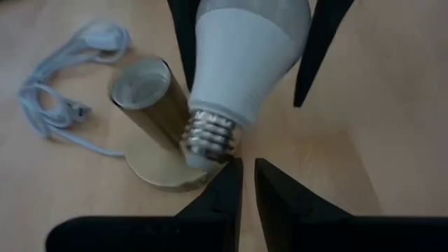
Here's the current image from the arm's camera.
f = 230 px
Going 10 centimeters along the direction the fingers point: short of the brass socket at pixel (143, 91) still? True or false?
False
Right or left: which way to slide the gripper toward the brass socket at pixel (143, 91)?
Left
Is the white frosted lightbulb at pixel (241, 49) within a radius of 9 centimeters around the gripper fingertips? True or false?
True
